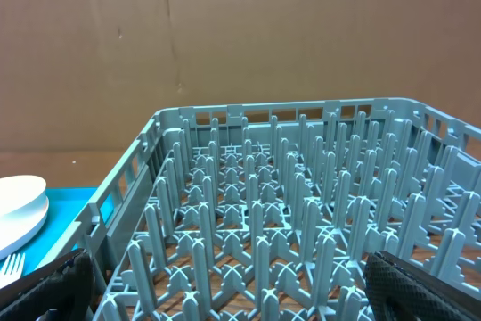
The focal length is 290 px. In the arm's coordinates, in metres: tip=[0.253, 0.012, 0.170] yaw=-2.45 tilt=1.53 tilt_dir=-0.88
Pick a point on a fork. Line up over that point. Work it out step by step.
Fork: pixel (12, 267)
Where the gripper would land: below the picture
Error right in the picture ≈ -0.257 m
Error up in the picture ≈ 0.168 m
Picture right, in the arm's axes = (cos(yaw), sin(yaw)) = (cos(-2.45), sin(-2.45)) = (-0.770, -0.638)
Picture up, in the arm's axes = (-sin(yaw), cos(yaw)) = (0.638, -0.770)
Move = error right * picture right + error up * picture up = -0.257 * (-0.770, -0.638) + 0.168 * (0.638, -0.770) = (0.305, 0.035) m
Target = tip + move = (0.253, 0.012) + (0.305, 0.035) = (0.558, 0.047) m
Distance to move = sqrt(0.305^2 + 0.035^2) = 0.307 m
Lined up to begin with (within 0.02 m)? 0.307 >= 0.02, so no
